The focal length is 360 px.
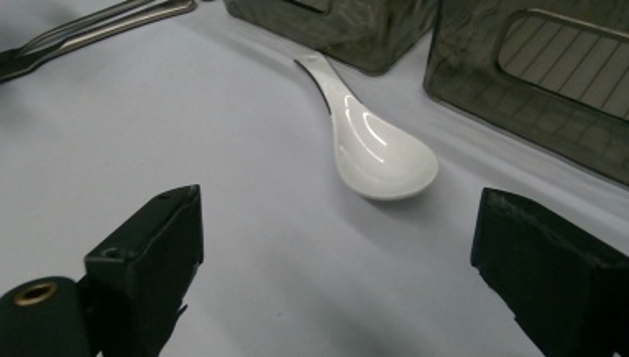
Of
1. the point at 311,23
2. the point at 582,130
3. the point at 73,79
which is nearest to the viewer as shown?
the point at 582,130

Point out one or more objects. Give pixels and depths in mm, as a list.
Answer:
- white ceramic spoon [373, 142]: 177 mm

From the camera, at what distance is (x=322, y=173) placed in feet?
0.599

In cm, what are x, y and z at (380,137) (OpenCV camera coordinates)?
(3.2, -2.0, 17.8)

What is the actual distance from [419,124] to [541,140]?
5.6 cm

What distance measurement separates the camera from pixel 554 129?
0.532ft

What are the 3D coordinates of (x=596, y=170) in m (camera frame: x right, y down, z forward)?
(0.126, -0.004, 0.163)

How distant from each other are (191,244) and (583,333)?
80mm

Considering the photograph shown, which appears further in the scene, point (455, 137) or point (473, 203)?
point (455, 137)

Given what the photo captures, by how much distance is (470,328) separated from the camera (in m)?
0.134

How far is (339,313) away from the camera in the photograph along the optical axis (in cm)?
14.3

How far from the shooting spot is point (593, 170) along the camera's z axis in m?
0.165

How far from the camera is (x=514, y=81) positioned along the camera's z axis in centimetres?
16.0

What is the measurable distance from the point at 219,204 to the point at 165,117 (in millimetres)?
81

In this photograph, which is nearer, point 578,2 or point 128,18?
point 578,2

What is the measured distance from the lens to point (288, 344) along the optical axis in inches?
5.45

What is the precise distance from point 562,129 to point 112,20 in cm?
33.6

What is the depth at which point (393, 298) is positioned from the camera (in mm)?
144
